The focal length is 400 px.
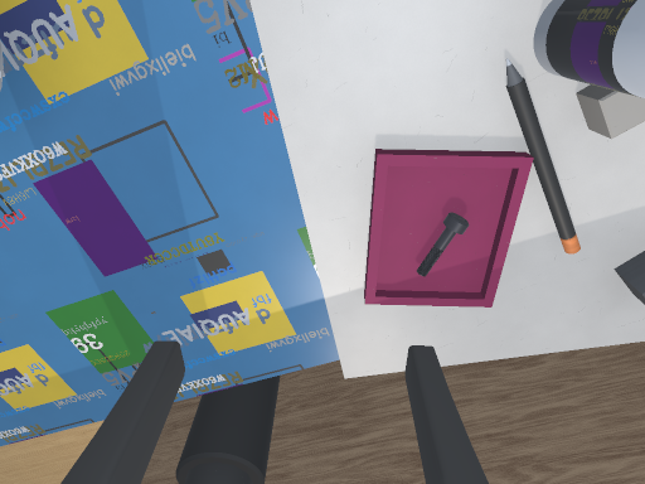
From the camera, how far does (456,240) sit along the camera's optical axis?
0.916ft

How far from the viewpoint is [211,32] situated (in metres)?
0.22

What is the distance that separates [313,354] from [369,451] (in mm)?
359

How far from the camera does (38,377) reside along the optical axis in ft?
1.19

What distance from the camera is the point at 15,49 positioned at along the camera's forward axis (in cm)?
22.9

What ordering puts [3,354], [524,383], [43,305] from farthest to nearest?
[524,383], [3,354], [43,305]

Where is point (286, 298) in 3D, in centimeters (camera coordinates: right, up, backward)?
(-2.8, -4.4, -31.2)

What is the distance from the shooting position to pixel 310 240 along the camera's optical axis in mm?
285

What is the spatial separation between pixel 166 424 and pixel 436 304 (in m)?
0.74

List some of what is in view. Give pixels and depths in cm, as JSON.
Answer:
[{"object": "cube", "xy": [610, 110], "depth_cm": 21.4}, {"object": "bolt", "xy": [452, 227], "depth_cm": 25.9}, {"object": "tray", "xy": [421, 213], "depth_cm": 27.0}, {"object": "pen", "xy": [541, 158], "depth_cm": 24.3}]

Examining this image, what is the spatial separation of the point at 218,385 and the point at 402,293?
0.624ft

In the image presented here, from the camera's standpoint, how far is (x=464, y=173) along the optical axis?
0.838ft

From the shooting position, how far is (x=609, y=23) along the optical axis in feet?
0.53

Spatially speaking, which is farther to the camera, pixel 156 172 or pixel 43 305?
pixel 43 305

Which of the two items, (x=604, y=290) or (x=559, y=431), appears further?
(x=559, y=431)

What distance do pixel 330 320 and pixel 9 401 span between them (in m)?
0.32

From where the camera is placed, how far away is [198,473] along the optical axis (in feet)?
1.24

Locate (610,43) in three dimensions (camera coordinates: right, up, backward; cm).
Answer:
(11.5, 7.9, -15.9)
